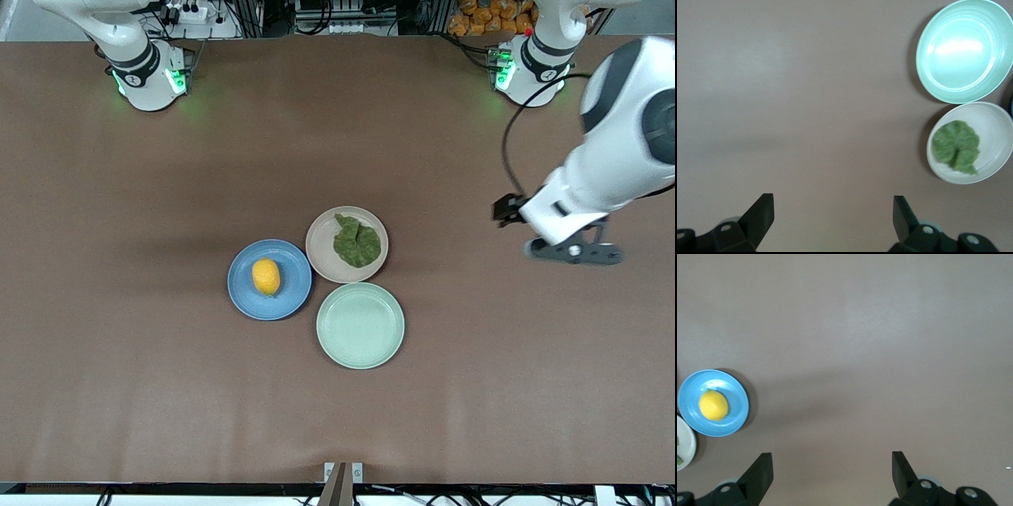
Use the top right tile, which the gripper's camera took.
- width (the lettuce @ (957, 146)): 11.1 cm
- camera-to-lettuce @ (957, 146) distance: 46.7 cm
